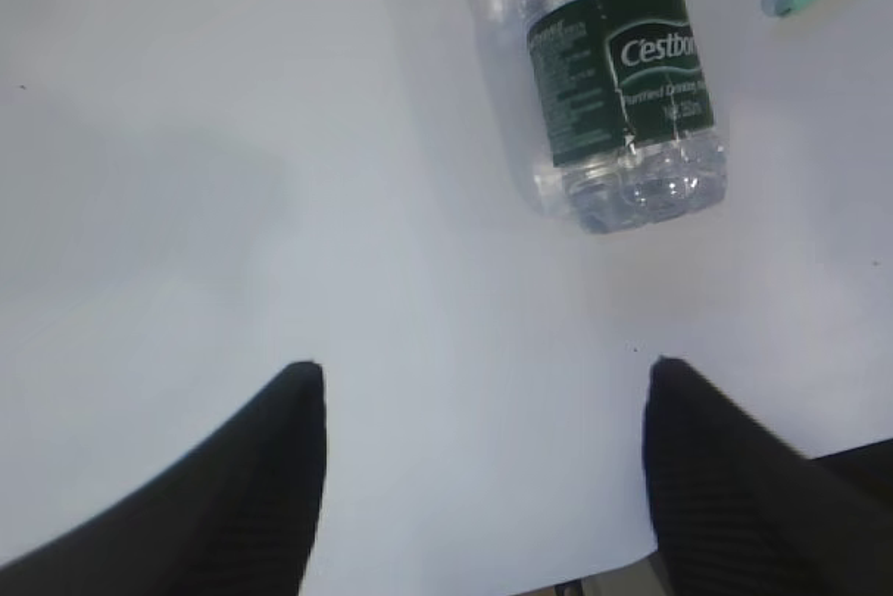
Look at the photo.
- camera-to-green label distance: 0.247 meters
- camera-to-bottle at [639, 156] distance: 0.249 meters
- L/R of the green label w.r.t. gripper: right
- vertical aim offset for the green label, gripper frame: up by 0.036 meters
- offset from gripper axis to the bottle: right by 0.055 meters and up by 0.004 meters
